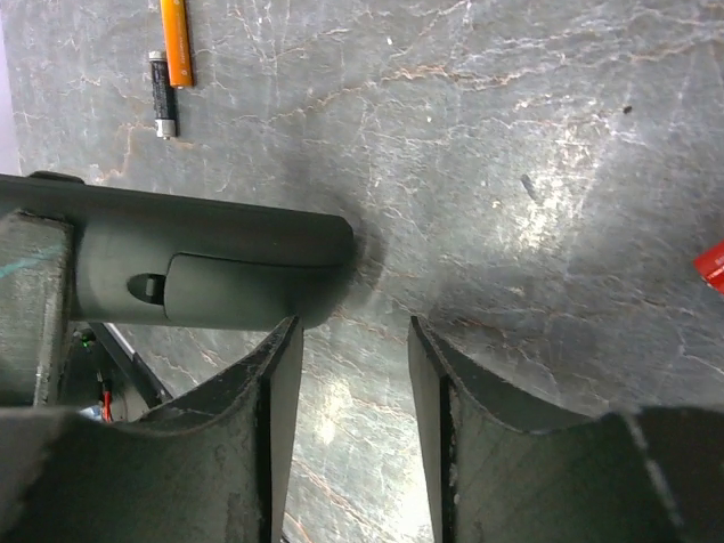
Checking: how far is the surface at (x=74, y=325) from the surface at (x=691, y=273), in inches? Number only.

6.6

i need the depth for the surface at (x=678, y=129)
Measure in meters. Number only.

0.097

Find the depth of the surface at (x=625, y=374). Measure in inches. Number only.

4.5

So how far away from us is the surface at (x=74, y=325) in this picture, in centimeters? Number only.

13.4

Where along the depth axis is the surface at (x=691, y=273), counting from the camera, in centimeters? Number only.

10.1

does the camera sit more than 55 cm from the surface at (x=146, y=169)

Nope

